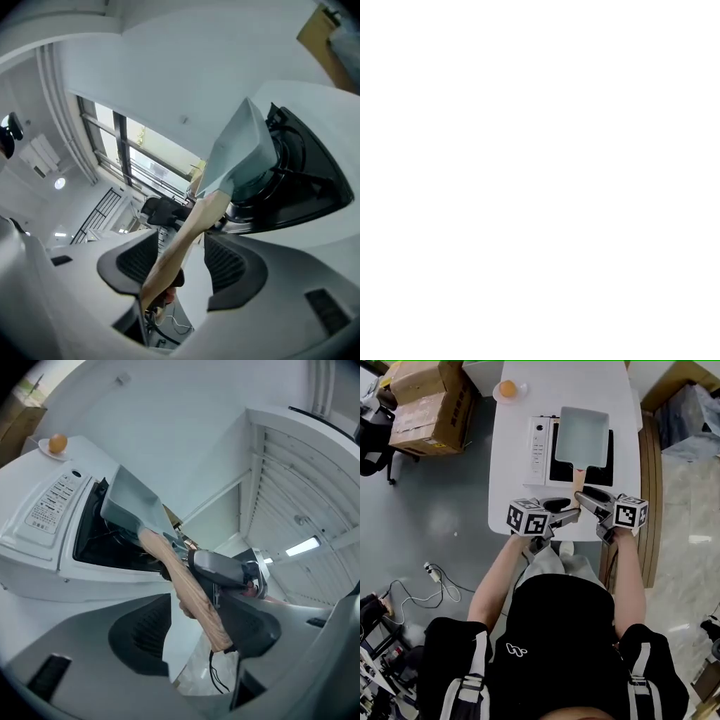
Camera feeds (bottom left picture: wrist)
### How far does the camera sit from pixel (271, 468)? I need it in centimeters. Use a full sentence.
In camera coordinates, pixel (271, 468) has a depth of 126.3 centimeters.

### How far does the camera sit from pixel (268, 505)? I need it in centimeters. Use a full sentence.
In camera coordinates, pixel (268, 505) has a depth of 200.5 centimeters.

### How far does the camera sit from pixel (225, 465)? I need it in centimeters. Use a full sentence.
In camera coordinates, pixel (225, 465) has a depth of 135.0 centimeters.

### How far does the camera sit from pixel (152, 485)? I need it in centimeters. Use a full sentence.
In camera coordinates, pixel (152, 485) has a depth of 121.9 centimeters.

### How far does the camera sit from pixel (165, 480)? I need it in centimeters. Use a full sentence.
In camera coordinates, pixel (165, 480) has a depth of 123.5 centimeters.

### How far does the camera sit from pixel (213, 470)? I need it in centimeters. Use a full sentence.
In camera coordinates, pixel (213, 470) has a depth of 135.7 centimeters.

